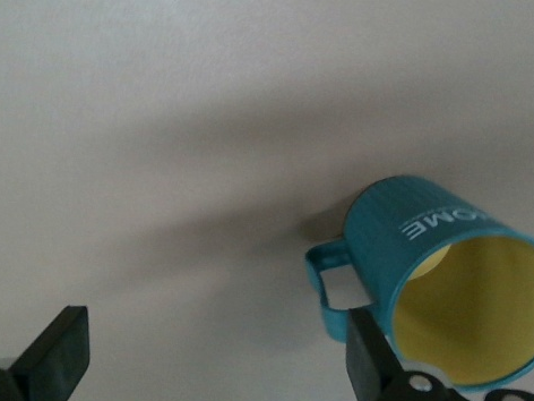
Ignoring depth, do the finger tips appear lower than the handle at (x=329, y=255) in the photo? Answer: Yep.
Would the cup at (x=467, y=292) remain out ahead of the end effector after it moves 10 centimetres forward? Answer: Nope.
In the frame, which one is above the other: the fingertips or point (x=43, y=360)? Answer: The fingertips.
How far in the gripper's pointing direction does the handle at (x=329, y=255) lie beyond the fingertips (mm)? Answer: About 103 millimetres.
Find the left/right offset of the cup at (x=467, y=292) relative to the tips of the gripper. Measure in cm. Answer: 13.8 centimetres to the right.
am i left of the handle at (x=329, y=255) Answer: Yep.
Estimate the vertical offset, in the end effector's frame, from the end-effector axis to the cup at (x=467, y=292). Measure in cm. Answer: 2.8 centimetres down.
